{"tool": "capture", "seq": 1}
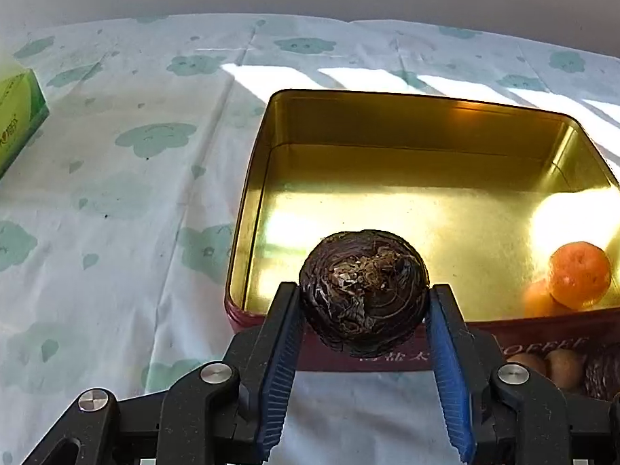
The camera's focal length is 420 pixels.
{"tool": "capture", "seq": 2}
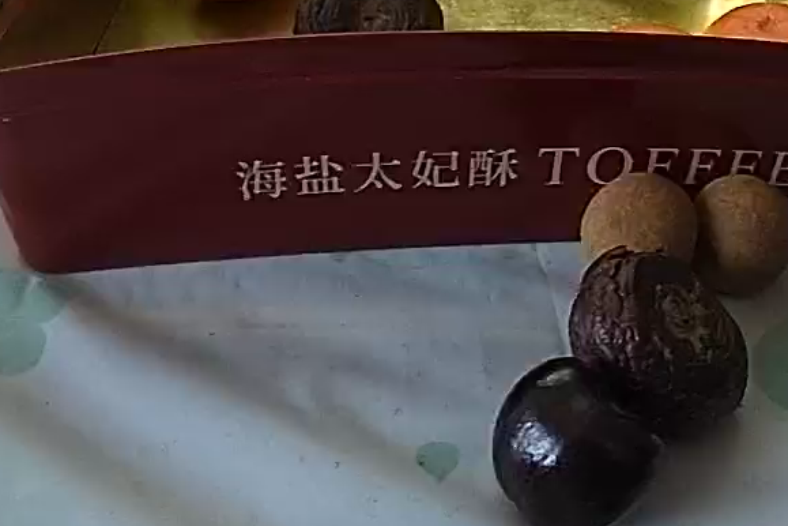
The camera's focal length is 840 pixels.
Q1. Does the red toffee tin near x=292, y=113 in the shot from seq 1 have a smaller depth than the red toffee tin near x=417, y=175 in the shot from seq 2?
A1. no

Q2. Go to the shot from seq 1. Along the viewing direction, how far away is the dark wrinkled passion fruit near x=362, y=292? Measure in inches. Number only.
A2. 4.2

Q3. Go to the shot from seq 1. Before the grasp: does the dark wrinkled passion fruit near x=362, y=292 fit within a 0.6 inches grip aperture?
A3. no

